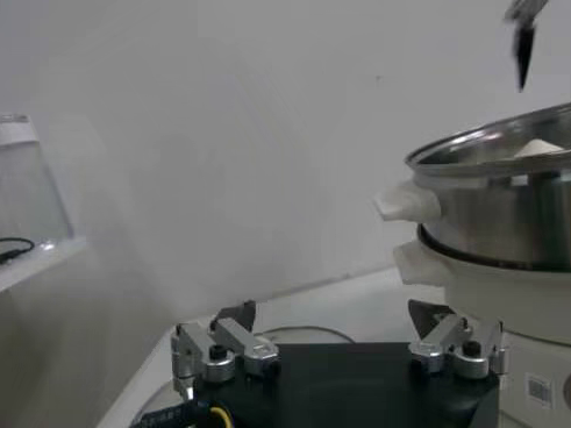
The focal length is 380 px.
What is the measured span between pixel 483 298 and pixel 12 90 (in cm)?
77.1

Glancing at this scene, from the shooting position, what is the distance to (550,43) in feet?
1.942

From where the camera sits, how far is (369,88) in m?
0.627

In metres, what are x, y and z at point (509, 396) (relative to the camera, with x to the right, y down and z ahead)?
(0.171, 0.139, 0.276)

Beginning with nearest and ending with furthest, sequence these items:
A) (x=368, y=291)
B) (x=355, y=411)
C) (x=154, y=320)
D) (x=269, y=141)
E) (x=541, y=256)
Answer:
(x=355, y=411) → (x=541, y=256) → (x=368, y=291) → (x=269, y=141) → (x=154, y=320)

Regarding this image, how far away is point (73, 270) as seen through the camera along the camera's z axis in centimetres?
72.6

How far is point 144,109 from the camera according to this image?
659 mm

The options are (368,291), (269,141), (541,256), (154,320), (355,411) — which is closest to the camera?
(355,411)

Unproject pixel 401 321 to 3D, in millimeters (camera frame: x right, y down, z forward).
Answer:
(154, 142, 494)

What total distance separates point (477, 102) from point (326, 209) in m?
0.312

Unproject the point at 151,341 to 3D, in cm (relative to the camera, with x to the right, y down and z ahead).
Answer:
(-25.4, 24.2, 74.3)

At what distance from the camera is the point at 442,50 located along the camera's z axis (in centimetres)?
60.7

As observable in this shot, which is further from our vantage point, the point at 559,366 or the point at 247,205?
the point at 247,205

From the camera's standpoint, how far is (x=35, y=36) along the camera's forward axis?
64.9 centimetres

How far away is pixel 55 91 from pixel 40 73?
0.035 metres

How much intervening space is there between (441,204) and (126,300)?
630mm

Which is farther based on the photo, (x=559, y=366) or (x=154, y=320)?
(x=154, y=320)

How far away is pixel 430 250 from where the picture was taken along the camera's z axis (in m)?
0.312

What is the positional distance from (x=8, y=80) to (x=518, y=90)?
2.792 ft

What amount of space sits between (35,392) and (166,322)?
0.313m

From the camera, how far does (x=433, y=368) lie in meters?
0.145

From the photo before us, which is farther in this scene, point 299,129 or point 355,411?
point 299,129

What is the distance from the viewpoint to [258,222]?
2.238ft
